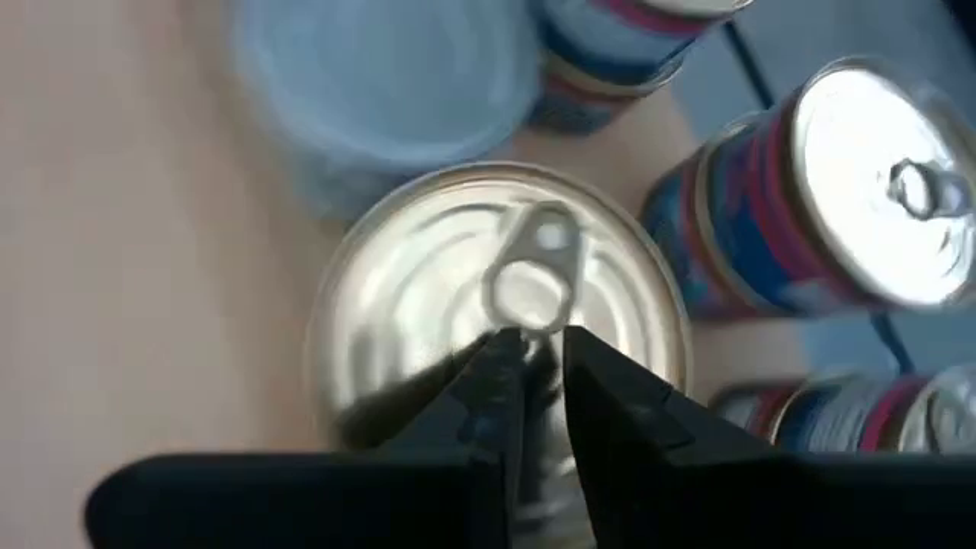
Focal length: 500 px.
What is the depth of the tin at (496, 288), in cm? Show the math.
Real size ≈ 8.8 cm
Opposite edges: (312, 318), (664, 262)
Apparent size = √((664 − 312)² + (318 − 262)²) = 356 px
Distance from the camera = focal length × real size ÷ apparent size = 500 × 8.8 ÷ 356 = 12.4 cm
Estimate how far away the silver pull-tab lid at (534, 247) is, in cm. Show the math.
Real size ≈ 3.1 cm
Opposite edges: (524, 329), (541, 203)
Apparent size = √((541 − 524)² + (329 − 203)²) = 127 px
Distance from the camera = focal length × real size ÷ apparent size = 500 × 3.1 ÷ 127 = 12.2 cm
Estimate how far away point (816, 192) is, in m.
0.157
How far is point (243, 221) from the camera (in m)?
0.224
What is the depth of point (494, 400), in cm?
7.2
